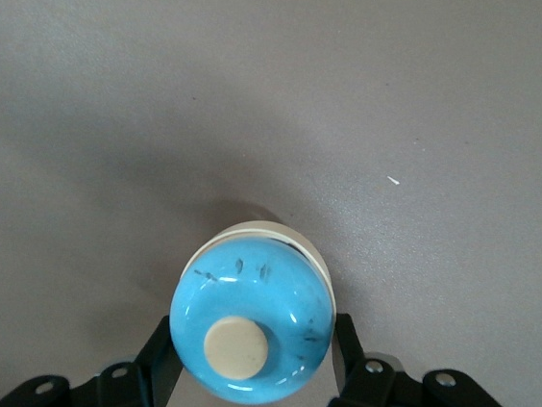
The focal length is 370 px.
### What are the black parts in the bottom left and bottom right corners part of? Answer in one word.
Gripper

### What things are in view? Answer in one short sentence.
A shiny blue domed object with a cream knob and rim, two black gripper fingers, and a plain grey surface.

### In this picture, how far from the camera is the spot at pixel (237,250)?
Roughly 5.0 inches

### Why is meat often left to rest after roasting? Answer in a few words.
So it keeps its juices

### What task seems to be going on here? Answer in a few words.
Grasping a round blue object

